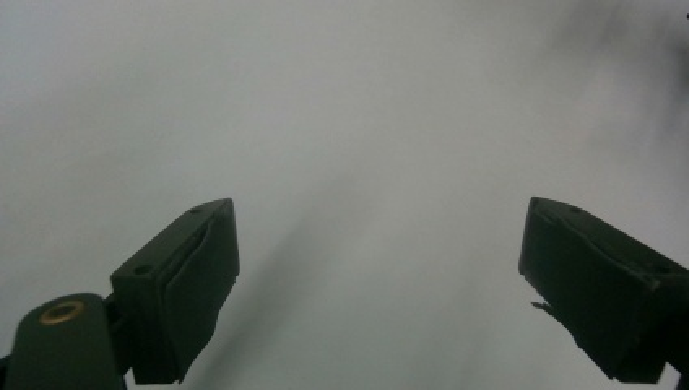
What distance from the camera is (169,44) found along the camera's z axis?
177 millimetres

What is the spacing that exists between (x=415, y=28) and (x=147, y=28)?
15.5 centimetres

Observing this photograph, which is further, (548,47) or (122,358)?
(548,47)

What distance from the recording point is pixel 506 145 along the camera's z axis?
0.675ft

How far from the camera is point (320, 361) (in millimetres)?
138

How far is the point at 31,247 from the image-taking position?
0.424ft

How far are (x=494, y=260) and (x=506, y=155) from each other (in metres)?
0.07

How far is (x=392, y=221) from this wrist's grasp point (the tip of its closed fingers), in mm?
57

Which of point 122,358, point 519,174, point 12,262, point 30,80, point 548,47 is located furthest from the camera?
point 548,47

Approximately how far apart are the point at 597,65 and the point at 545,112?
79 millimetres

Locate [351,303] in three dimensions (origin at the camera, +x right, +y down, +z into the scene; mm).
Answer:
(3, 46, 150)

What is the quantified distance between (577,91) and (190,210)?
0.26 meters

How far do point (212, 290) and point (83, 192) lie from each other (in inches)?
3.84

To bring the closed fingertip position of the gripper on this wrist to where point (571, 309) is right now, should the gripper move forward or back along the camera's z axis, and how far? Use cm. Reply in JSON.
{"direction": "back", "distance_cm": 4.0}

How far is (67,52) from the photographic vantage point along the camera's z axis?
0.16 meters

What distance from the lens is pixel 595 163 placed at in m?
0.22

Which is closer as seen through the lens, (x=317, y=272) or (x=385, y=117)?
(x=317, y=272)

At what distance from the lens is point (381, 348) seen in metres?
0.15

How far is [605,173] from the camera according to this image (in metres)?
0.22

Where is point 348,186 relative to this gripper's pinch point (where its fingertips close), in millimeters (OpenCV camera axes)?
(-8, -12, 57)

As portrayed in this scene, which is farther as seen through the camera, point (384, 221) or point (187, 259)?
point (384, 221)

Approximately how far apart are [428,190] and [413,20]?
12.1 centimetres

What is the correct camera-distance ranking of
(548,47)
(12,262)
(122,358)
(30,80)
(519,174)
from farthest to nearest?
1. (548,47)
2. (519,174)
3. (30,80)
4. (12,262)
5. (122,358)

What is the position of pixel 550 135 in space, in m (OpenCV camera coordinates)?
(0.128, -0.037, 0.218)

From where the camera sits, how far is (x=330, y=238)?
0.16 meters

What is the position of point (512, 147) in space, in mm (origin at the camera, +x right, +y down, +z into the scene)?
(99, -28, 207)

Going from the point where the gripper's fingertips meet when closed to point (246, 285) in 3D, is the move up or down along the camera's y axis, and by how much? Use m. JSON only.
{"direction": "down", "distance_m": 0.029}
